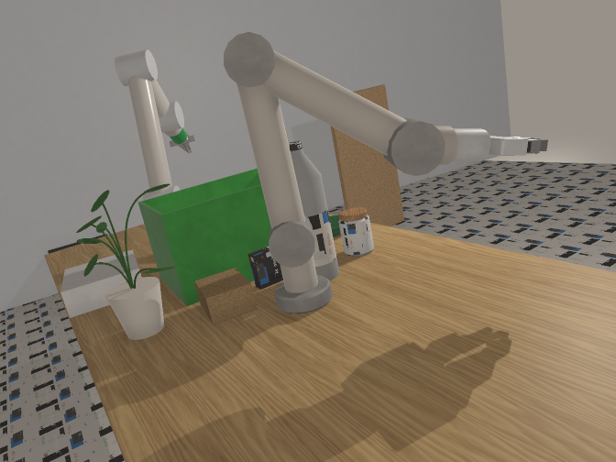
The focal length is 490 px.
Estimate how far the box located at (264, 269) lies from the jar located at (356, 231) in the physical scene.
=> 24.0 cm
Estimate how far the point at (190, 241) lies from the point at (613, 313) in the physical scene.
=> 80.1 cm
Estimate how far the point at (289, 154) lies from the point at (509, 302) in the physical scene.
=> 46.8 cm
